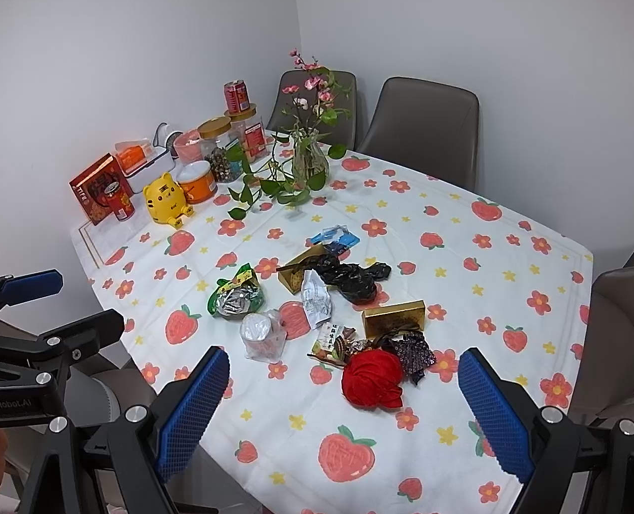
Distance from the red crumpled ball at [373, 379] to the black bag at [349, 277]? A rough figure will do.
20 cm

Estimate depth: the black bag at [349, 277]. A rough figure will do.
52 cm

Give the range difference of the point at [351, 122] relative to the green foil packet at [235, 297]. A rough figure will do.
69 cm

